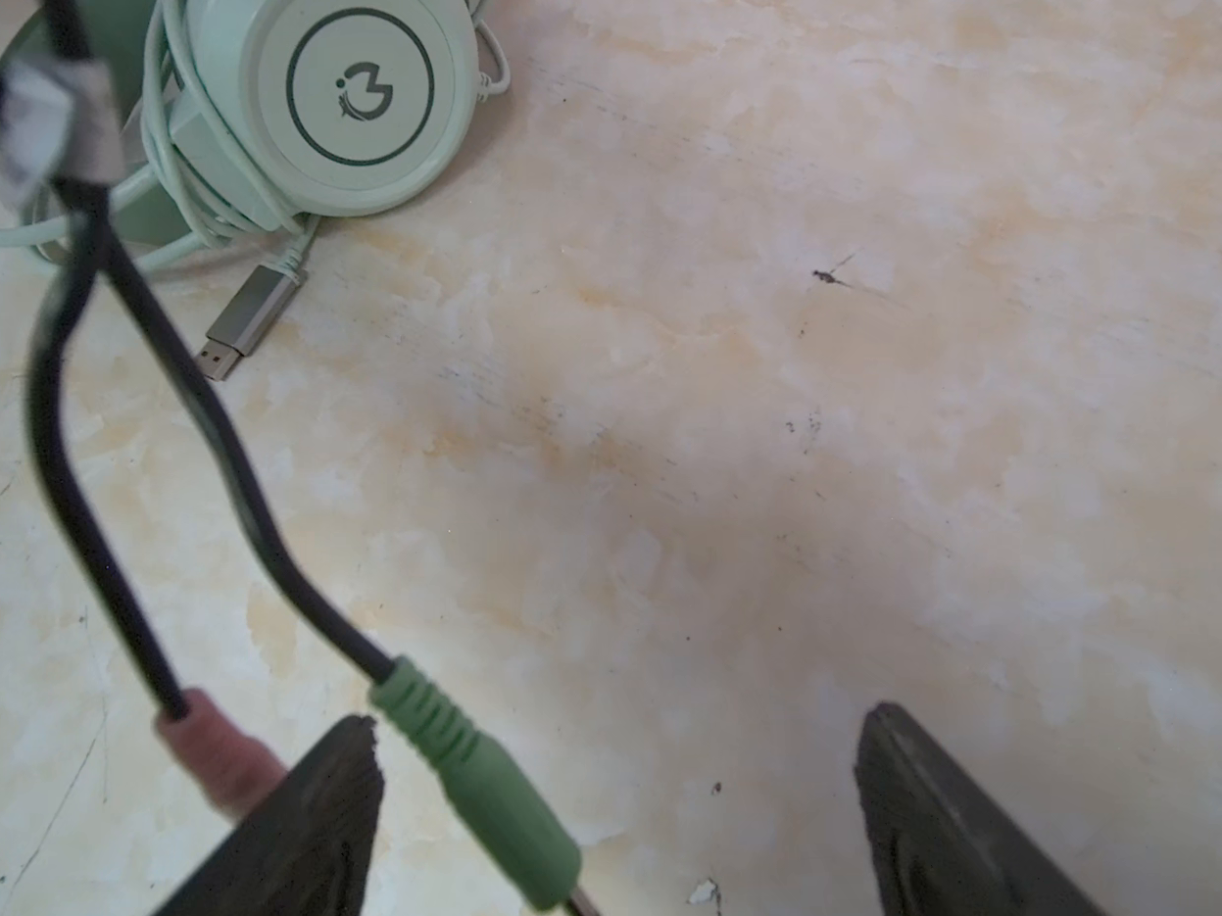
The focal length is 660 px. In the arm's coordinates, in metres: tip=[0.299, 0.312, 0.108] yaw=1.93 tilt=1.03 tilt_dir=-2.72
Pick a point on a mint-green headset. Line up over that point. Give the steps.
Mint-green headset: at (281, 27)
Going straight down, the gripper lands at: (647, 773)
Gap right in the image ≈ -0.102 m
Gap up in the image ≈ 0.185 m
Image right, in the arm's axes = (cos(yaw), sin(yaw)) = (cos(1.93), sin(1.93)) = (-0.352, 0.936)
Image up, in the arm's axes = (-sin(yaw), cos(yaw)) = (-0.936, -0.352)
Move = gap right × image right + gap up × image up = -0.102 × (-0.352, 0.936) + 0.185 × (-0.936, -0.352) = (-0.137, -0.161) m
New position = tip + move = (0.299, 0.312) + (-0.137, -0.161) = (0.162, 0.151) m
Length of the move = √((-0.137)² + (-0.161)²) = 0.211 m
Lined up before moving (within 0.02 m)? 0.211 ≥ 0.02, so no
